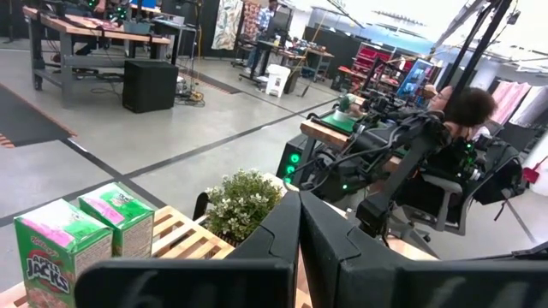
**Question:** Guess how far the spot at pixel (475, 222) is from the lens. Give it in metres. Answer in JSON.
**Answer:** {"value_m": 3.1}

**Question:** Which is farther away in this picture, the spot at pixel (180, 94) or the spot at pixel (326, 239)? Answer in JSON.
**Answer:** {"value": "spot at pixel (180, 94)"}

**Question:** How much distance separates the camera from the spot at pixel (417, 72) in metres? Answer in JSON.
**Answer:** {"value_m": 3.2}

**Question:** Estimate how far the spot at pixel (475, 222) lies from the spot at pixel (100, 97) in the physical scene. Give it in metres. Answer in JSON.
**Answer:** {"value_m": 4.7}

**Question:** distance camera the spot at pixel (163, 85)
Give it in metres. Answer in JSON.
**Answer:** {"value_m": 3.5}

